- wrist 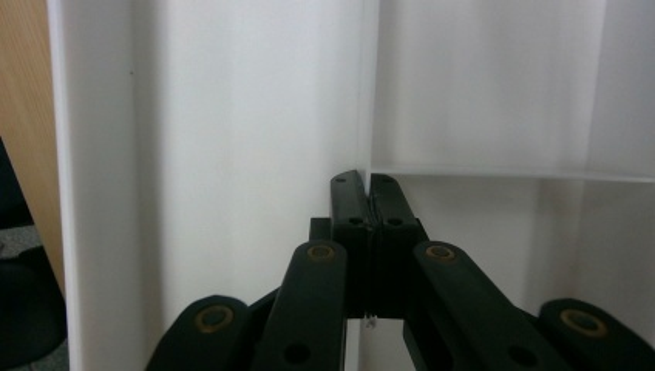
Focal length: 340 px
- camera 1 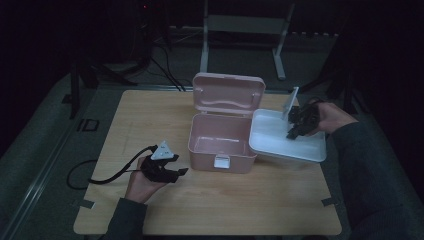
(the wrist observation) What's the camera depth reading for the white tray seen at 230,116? 19.0 centimetres
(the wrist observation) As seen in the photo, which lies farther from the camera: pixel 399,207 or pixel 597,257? Pixel 597,257
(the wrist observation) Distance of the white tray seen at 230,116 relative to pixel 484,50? 14.5 centimetres
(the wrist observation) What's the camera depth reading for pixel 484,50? 18.4 centimetres
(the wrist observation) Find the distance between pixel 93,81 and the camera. 15.3 centimetres
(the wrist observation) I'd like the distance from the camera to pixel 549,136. 18.8 centimetres
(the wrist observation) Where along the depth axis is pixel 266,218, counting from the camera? 19.5 centimetres
